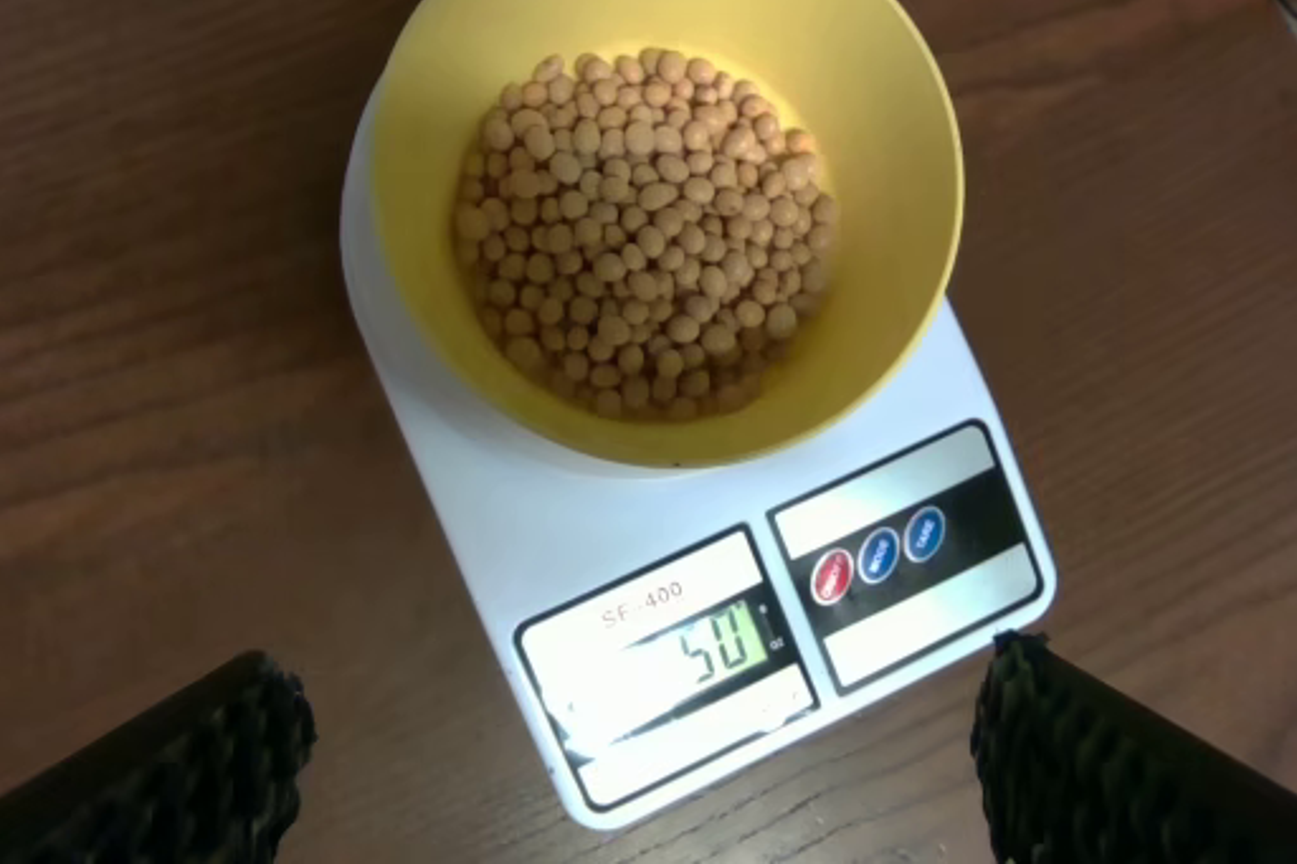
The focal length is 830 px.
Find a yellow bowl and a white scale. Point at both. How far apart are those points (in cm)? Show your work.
Yellow bowl: pixel (786, 16), depth ≈ 18.9 cm
White scale: pixel (720, 601), depth ≈ 22.0 cm
Difference in the image plane ≈ 14.2 cm
Depth difference = 22.0 − 18.9 = 3.1 cm
Straight-line distance = √(difference in the image plane² + depth difference²) = √(14.2² + 3.1²) = 14.5 cm
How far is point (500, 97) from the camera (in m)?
0.198
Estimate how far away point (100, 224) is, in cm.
23.3
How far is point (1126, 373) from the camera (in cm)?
26.2
